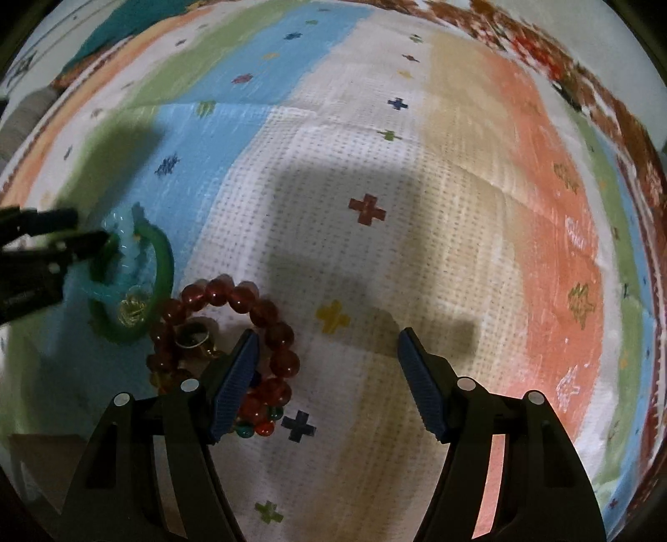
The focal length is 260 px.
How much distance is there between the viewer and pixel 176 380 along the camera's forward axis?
10.2 cm

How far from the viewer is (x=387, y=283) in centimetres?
12.4

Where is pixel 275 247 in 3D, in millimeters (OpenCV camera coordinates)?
(-29, -13, 126)

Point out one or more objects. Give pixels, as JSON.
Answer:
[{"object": "bangle", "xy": [159, 266]}, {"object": "red bracelet", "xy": [264, 313]}, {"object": "gold ring", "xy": [193, 334]}]

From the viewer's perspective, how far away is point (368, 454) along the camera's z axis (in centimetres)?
10.0

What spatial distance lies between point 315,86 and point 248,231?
0.141 metres

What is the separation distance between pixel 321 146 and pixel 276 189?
4.2cm

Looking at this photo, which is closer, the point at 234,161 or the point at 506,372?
the point at 506,372

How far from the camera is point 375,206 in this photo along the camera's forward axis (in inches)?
5.32

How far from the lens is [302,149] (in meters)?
0.145

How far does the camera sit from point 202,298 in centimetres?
11.5

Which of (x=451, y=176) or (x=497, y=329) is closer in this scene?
(x=497, y=329)

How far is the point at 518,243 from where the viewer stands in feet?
0.451

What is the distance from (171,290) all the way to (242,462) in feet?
0.320

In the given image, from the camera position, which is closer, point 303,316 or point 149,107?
point 303,316

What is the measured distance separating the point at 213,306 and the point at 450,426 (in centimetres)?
11.3

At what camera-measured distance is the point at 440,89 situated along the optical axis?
183 millimetres

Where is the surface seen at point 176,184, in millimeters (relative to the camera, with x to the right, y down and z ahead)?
(-101, -57, 136)
